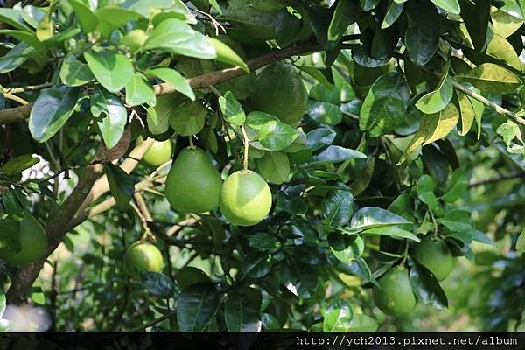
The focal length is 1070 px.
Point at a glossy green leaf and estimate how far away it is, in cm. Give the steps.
Location: (179, 40)
Endpoints: (151, 32), (215, 51)
Size in pixels = √((215 − 151)² + (51 − 32)²) = 67 px
Physical size ≈ 10.6 cm
Distance from the camera = focal length × physical size ÷ size in pixels = 1070 × 10.6 ÷ 67 = 169.3 cm
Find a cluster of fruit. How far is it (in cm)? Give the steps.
Location: (400, 280)
Endpoints: (379, 308), (446, 245)
Size in pixels = √((446 − 379)² + (308 − 245)²) = 92 px
Physical size ≈ 22.8 cm
Distance from the camera = focal length × physical size ÷ size in pixels = 1070 × 22.8 ÷ 92 = 265.2 cm
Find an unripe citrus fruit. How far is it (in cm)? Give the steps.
Location: (193, 182)
Endpoints: (191, 147), (194, 212)
Size in pixels = √((194 − 191)² + (212 − 147)²) = 65 px
Physical size ≈ 12.9 cm
Distance from the camera = focal length × physical size ÷ size in pixels = 1070 × 12.9 ÷ 65 = 212.4 cm
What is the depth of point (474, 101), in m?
2.150
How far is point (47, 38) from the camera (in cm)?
177.9
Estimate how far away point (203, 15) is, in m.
2.092
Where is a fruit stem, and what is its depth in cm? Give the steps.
Location: (245, 148)
Endpoints: (242, 125), (246, 171)
Size in pixels = √((246 − 242)² + (171 − 125)²) = 46 px
Physical size ≈ 8.7 cm
Distance from the camera = focal length × physical size ÷ size in pixels = 1070 × 8.7 ÷ 46 = 202.4 cm
